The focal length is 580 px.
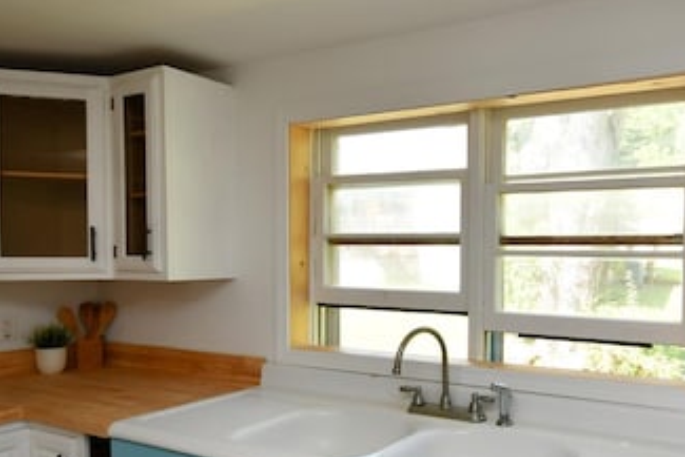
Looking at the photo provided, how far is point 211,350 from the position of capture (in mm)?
2681

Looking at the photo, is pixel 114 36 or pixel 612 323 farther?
pixel 114 36

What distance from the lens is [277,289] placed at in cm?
245

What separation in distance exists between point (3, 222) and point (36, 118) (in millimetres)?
439

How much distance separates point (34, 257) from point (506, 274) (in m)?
1.90

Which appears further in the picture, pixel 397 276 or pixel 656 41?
pixel 397 276

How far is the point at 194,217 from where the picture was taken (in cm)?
249

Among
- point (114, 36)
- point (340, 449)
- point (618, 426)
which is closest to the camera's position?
point (618, 426)

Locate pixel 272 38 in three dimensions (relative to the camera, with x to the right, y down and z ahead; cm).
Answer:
(-23, -71, 232)

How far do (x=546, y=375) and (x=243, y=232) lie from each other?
143 centimetres

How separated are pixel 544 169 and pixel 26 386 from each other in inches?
88.4

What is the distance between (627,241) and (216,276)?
5.42 feet

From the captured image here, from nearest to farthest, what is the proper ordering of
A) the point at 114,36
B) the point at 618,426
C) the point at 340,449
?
1. the point at 618,426
2. the point at 340,449
3. the point at 114,36

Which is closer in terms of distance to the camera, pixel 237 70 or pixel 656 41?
pixel 656 41

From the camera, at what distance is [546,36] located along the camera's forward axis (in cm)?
177

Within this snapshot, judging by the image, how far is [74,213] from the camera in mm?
2703

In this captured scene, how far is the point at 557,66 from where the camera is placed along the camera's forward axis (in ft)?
5.68

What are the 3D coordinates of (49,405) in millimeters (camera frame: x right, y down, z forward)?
(-991, 632, 2269)

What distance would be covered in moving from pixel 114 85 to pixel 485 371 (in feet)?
6.16

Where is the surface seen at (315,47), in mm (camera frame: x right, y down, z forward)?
(-80, -700, 2367)

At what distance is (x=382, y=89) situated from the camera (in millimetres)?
2160

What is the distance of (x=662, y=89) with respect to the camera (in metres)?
1.65

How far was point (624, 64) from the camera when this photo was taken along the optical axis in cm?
160
